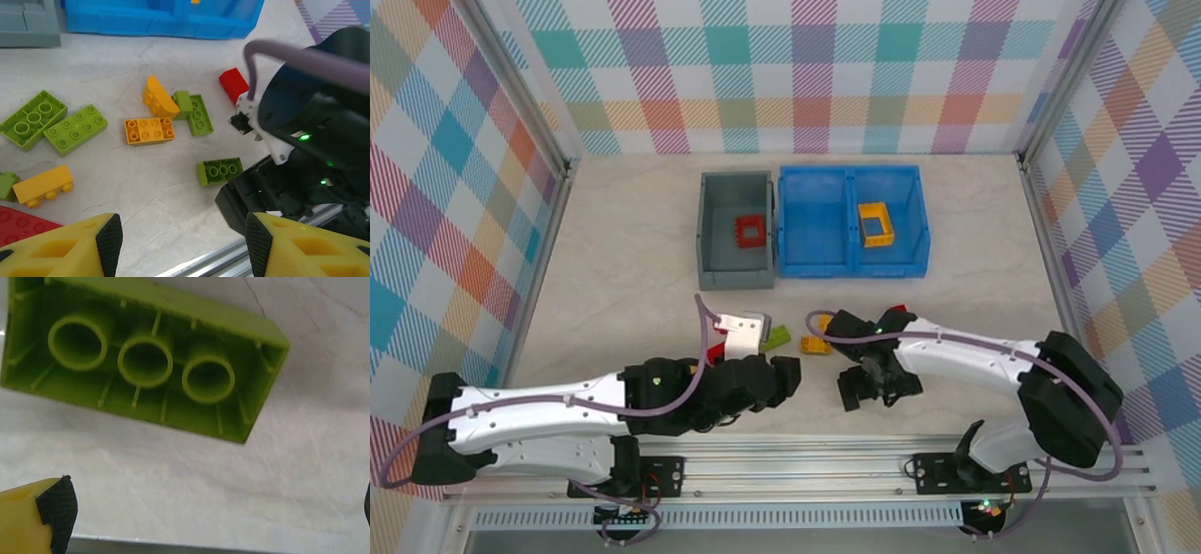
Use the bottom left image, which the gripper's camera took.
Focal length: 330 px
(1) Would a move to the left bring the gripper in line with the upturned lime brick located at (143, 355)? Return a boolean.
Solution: True
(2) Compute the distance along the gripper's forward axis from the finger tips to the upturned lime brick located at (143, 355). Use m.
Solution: 0.014 m
